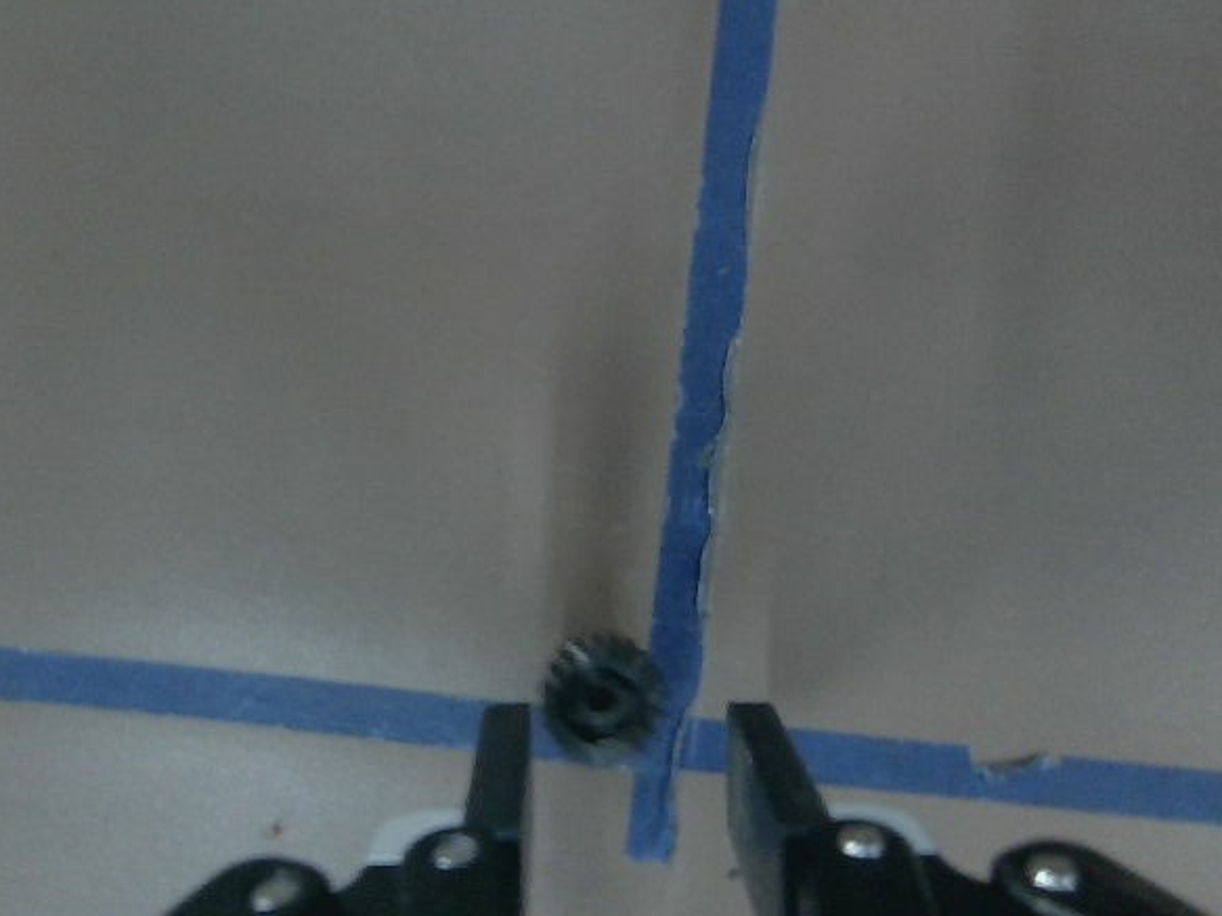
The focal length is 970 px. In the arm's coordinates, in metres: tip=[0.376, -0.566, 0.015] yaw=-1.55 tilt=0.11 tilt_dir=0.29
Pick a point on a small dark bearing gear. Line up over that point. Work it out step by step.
Small dark bearing gear: at (604, 686)
Going straight down, the gripper lands at: (625, 743)
Error right in the picture ≈ -0.003 m
Error up in the picture ≈ 0.010 m
Picture right, in the arm's axes = (cos(yaw), sin(yaw)) = (cos(-1.55), sin(-1.55)) = (0.021, -1.000)
Picture up, in the arm's axes = (-sin(yaw), cos(yaw)) = (1.000, 0.021)
Move = error right × picture right + error up × picture up = -0.003 × (0.021, -1.000) + 0.010 × (1.000, 0.021) = (0.010, 0.003) m
Goal = tip + move = (0.376, -0.566) + (0.010, 0.003) = (0.386, -0.563) m
Distance to move = √(0.010² + 0.003²) = 0.010 m
Lined up to begin with (within 0.02 m)? 0.010 < 0.02, so yes
